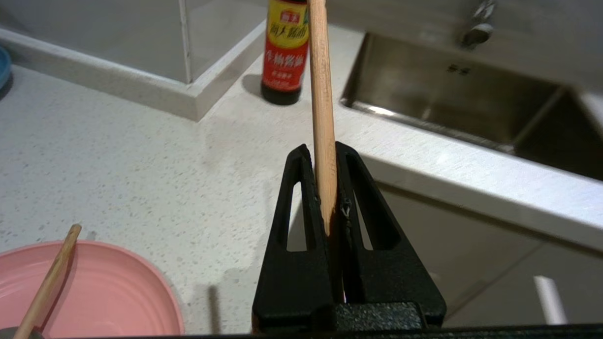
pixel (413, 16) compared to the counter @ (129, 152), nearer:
the counter @ (129, 152)
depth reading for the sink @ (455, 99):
34.6 inches
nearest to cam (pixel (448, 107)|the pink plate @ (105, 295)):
the pink plate @ (105, 295)
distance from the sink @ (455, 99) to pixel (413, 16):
9.8 inches
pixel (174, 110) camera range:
16.6 inches
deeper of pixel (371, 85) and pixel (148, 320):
pixel (371, 85)
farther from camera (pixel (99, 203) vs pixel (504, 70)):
pixel (504, 70)
